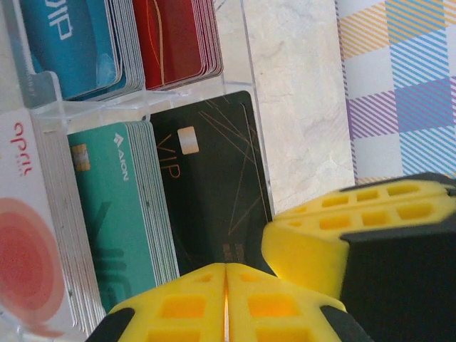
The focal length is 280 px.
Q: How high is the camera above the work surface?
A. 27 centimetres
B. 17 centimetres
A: B
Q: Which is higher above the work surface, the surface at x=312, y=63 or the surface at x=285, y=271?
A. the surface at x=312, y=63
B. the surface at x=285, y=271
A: B
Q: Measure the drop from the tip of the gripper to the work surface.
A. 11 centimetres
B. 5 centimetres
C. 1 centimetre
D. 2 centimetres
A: A
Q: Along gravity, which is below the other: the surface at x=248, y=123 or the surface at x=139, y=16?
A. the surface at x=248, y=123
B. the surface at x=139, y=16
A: B
